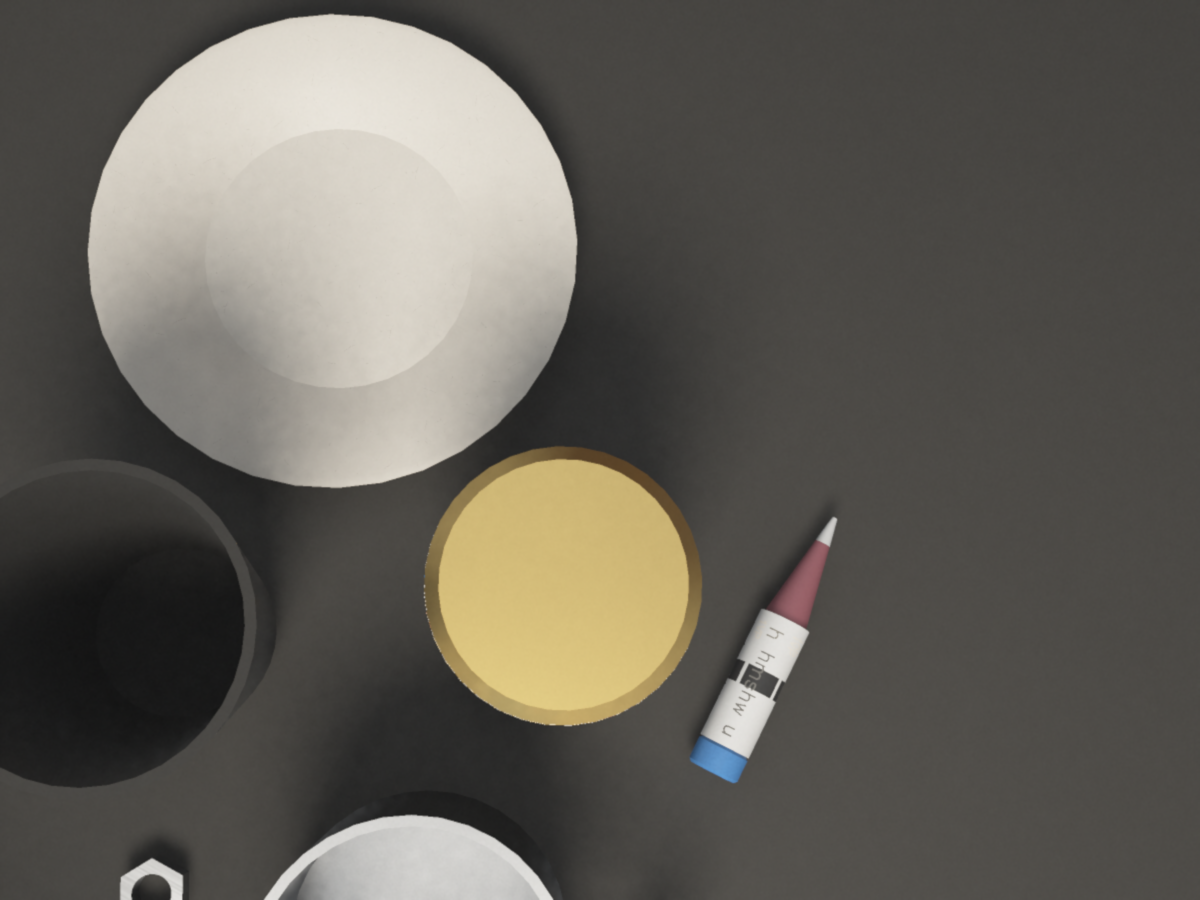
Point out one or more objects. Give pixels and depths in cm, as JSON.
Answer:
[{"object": "can", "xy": [563, 585], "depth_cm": 40.4}]

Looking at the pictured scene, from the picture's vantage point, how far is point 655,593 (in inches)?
15.95

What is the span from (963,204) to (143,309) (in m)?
0.282

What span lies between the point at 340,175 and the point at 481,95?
0.055m

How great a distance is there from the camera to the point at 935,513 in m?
0.523

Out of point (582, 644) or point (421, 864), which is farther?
point (421, 864)

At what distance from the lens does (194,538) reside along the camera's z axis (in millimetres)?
482

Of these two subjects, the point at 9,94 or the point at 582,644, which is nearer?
the point at 582,644

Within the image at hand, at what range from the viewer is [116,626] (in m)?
0.501

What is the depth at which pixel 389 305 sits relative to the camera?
51.9cm

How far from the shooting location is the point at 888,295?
53.3 centimetres

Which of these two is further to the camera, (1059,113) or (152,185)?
(1059,113)

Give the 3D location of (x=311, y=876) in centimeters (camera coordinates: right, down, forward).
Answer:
(-9.3, 13.7, 49.4)

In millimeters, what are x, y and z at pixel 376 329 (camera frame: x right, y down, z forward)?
(-75, -41, 518)

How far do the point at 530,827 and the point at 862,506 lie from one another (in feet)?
0.507

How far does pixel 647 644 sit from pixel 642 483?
43mm

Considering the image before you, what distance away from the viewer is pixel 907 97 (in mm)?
542

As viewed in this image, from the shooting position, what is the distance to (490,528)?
40.5 cm
